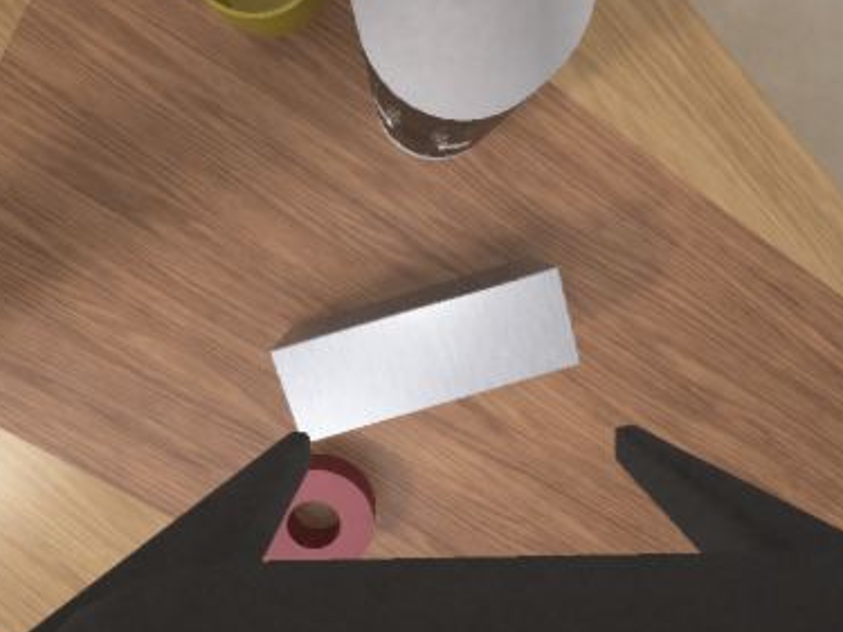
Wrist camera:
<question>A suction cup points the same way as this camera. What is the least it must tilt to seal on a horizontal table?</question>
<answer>12°.</answer>
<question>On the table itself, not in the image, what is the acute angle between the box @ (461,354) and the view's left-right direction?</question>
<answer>16°.</answer>
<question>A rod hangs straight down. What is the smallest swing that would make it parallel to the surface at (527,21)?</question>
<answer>27°.</answer>
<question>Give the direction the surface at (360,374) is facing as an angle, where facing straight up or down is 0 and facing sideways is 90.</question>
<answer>0°.</answer>
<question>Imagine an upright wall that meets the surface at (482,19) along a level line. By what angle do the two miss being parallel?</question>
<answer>27°.</answer>
